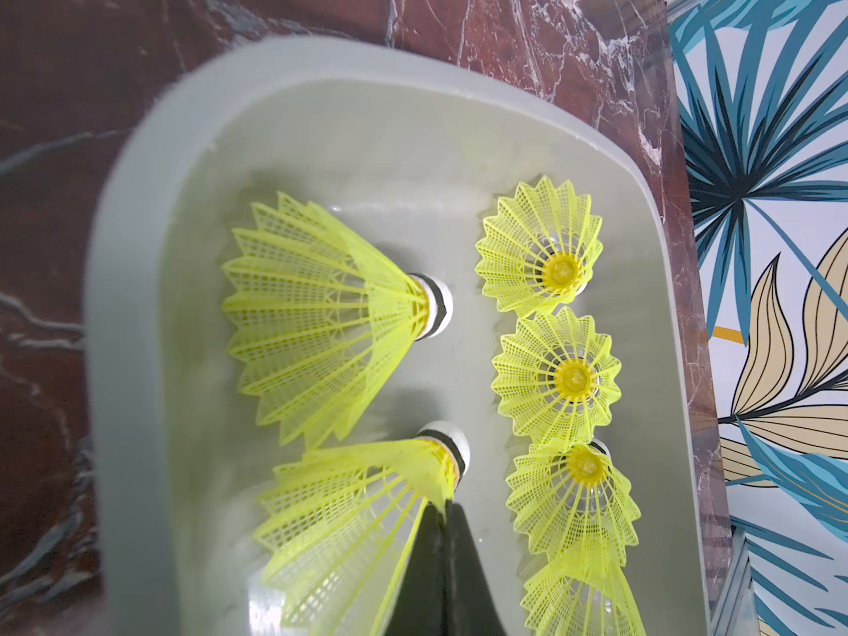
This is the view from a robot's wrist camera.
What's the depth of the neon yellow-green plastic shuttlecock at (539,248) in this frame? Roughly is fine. It's 8 in away.
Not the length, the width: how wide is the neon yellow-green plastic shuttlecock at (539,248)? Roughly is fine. It measures about 2 in.
